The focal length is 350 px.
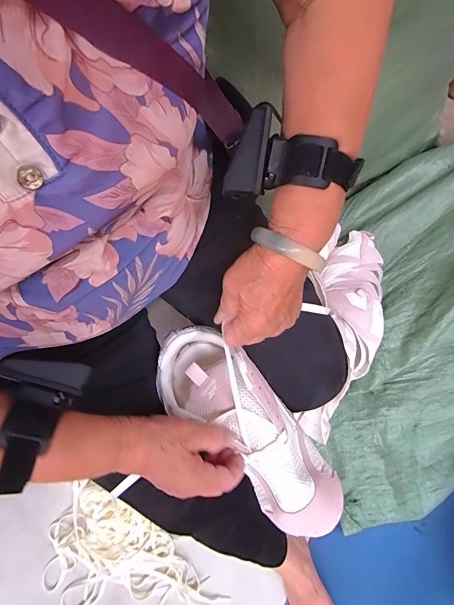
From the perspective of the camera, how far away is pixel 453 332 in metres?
0.70

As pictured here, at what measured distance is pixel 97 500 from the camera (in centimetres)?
62.4

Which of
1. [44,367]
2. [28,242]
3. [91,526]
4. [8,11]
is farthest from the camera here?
[91,526]

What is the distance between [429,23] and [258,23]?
249 millimetres

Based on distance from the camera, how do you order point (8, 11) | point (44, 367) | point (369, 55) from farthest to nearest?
point (44, 367) → point (369, 55) → point (8, 11)

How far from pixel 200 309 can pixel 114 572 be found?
52.5 centimetres

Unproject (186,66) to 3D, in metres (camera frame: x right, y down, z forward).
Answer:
(-0.025, -0.145, 0.214)

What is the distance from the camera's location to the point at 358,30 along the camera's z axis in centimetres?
23.1

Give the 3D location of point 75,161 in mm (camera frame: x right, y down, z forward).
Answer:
(-82, -76, 188)

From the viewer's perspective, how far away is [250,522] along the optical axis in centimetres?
46.6

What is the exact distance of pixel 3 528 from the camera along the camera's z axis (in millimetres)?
619

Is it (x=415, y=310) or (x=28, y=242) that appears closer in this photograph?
(x=28, y=242)

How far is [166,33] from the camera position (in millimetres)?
192

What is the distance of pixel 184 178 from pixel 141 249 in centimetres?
7.2

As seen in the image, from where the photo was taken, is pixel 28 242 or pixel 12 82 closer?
pixel 12 82

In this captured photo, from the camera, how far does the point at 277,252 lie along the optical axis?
270mm

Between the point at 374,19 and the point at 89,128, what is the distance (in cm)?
20.1

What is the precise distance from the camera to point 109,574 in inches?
23.79

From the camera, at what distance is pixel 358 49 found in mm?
234

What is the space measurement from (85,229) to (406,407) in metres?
0.69

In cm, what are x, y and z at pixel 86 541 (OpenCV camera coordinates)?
(-24.5, 41.6, 60.9)

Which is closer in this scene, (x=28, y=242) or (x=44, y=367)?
(x=28, y=242)

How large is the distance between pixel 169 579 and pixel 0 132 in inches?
28.65
